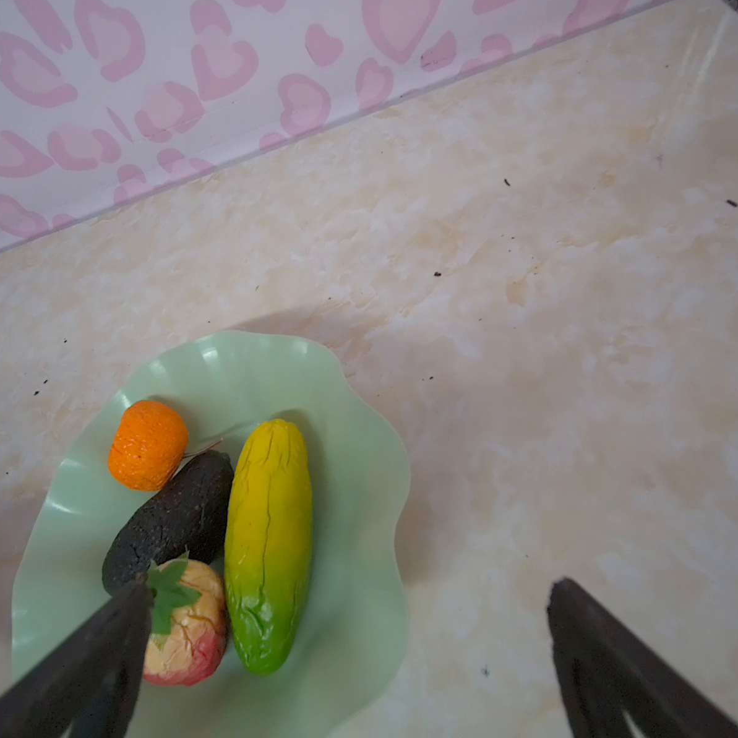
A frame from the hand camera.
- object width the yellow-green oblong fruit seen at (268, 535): 0.05 m.
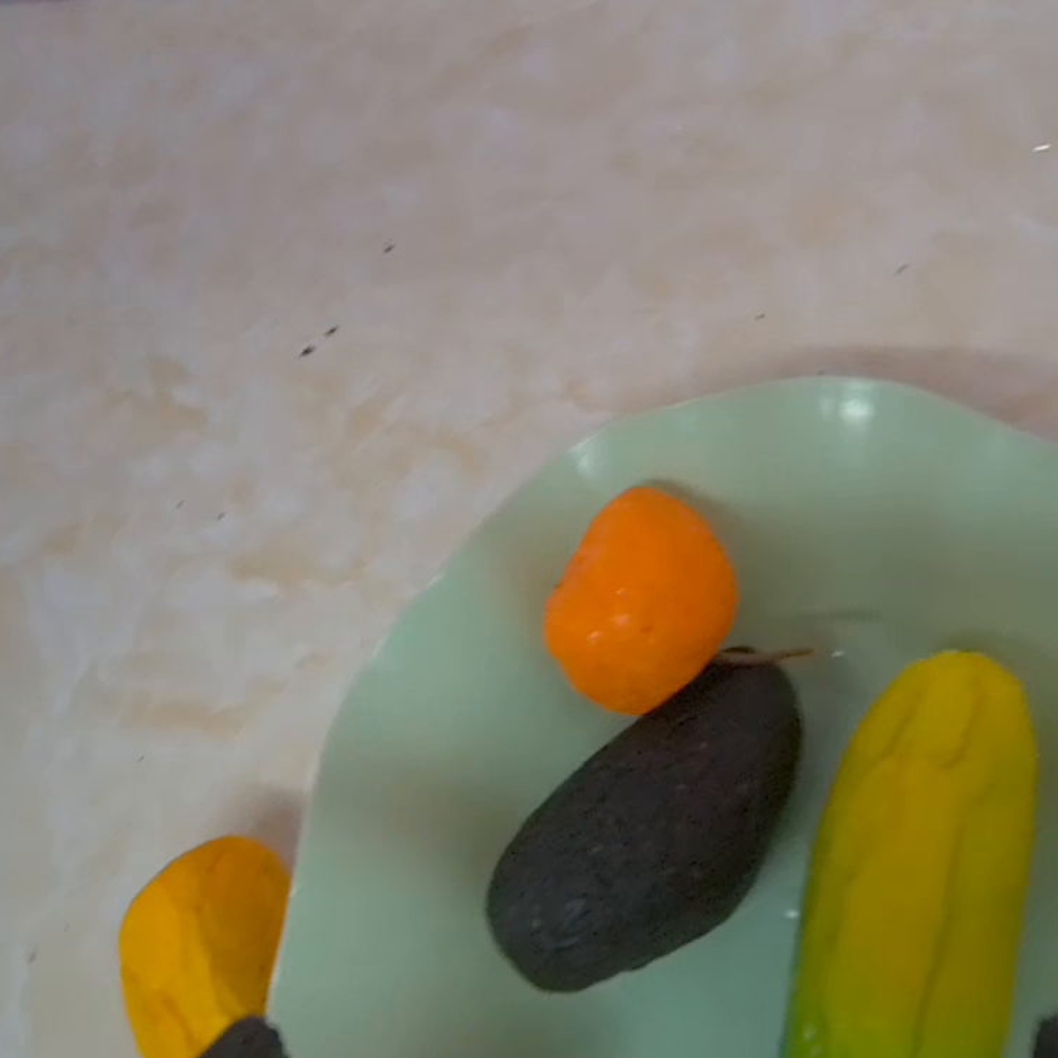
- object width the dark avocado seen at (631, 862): 0.05 m.
